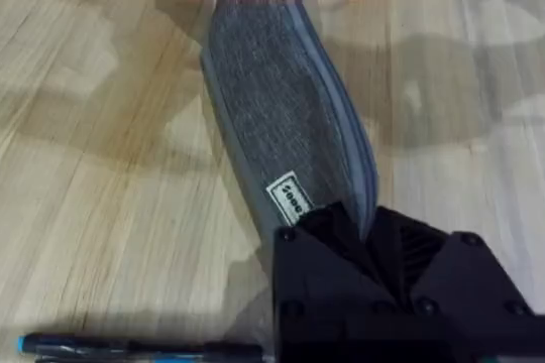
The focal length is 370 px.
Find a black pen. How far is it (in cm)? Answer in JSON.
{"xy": [137, 347], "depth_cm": 20.1}
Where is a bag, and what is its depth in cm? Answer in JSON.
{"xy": [289, 131], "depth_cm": 21.7}
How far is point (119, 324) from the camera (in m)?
0.211
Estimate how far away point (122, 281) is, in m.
0.221
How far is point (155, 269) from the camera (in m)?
0.228
